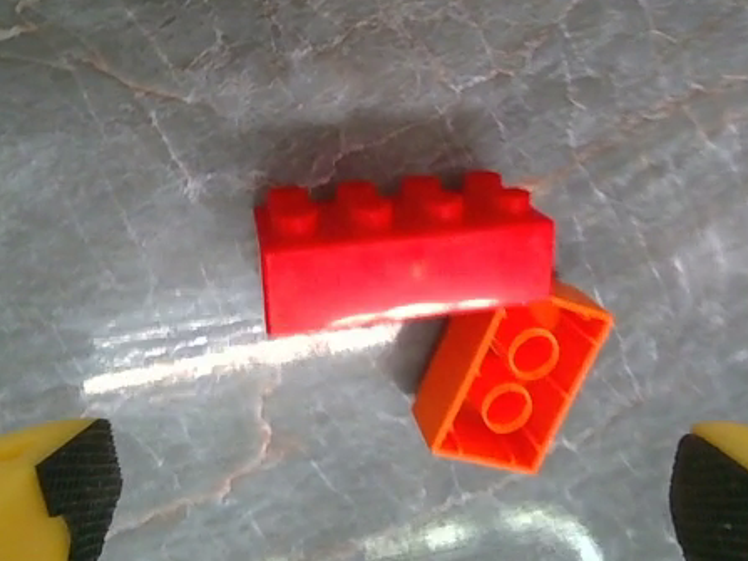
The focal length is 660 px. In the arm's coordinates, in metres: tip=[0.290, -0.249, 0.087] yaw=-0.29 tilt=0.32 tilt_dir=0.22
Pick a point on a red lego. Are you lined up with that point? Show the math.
Red lego: at (404, 258)
Where the gripper would land: (334, 314)
Error right in the image ≈ 0.015 m
Error up in the image ≈ 0.011 m
Image right, in the arm's axes = (cos(yaw), sin(yaw)) = (cos(-0.29), sin(-0.29)) = (0.958, -0.286)
Image up, in the arm's axes = (-sin(yaw), cos(yaw)) = (0.286, 0.958)
Move = error right × image right + error up × image up = 0.015 × (0.958, -0.286) + 0.011 × (0.286, 0.958) = (0.018, 0.006) m
Goal = tip + move = (0.290, -0.249) + (0.018, 0.006) = (0.308, -0.243) m
Distance to move = √(0.018² + 0.006²) = 0.019 m
Lined up (within 0.02 m)? 0.019 < 0.02, so yes
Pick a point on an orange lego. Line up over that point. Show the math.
Orange lego: at (516, 379)
Where the gripper would land: (334, 314)
Error right in the image ≈ 0.048 m
Error up in the image ≈ -0.031 m
Image right, in the arm's axes = (cos(yaw), sin(yaw)) = (cos(-0.29), sin(-0.29)) = (0.958, -0.286)
Image up, in the arm's axes = (-sin(yaw), cos(yaw)) = (0.286, 0.958)
Move = error right × image right + error up × image up = 0.048 × (0.958, -0.286) + (-0.031) × (0.286, 0.958) = (0.037, -0.043) m
Goal = tip + move = (0.290, -0.249) + (0.037, -0.043) = (0.327, -0.292) m
Distance to move = √(0.037² + (-0.043)²) = 0.057 m
Lined up before the move (within 0.02 m)? 0.057 ≥ 0.02, so no
